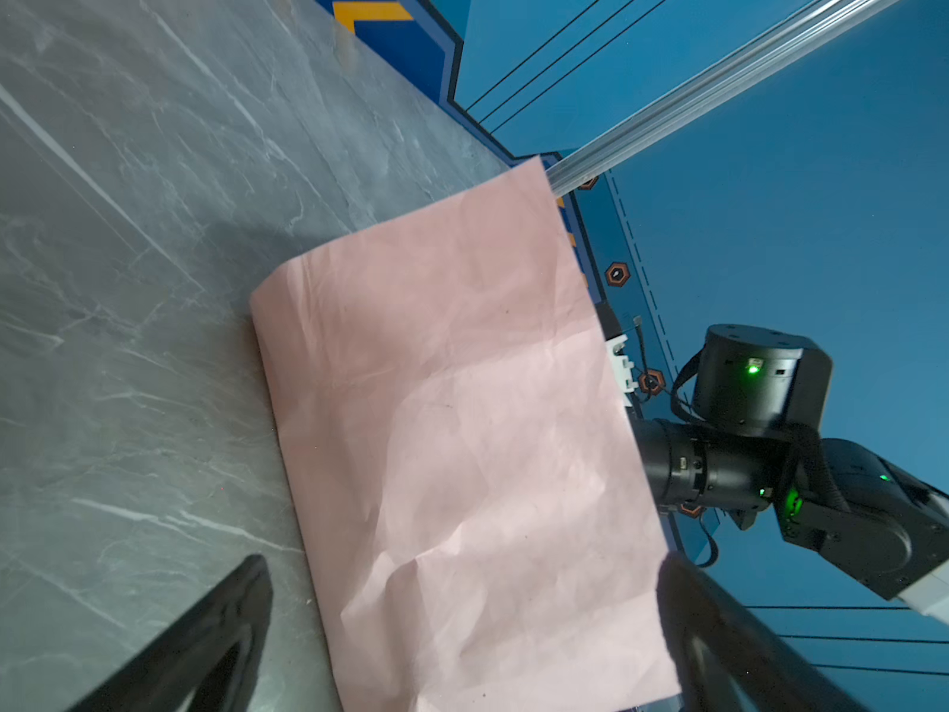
**So how far away from us is the paper at (x=483, y=535) in this picture? Roughly is fine.**
Roughly 19 cm.

**How far is the paper at (x=483, y=535) displaced sideways from the gripper fingers? Roughly is fine.**
Just about 1 cm to the right.

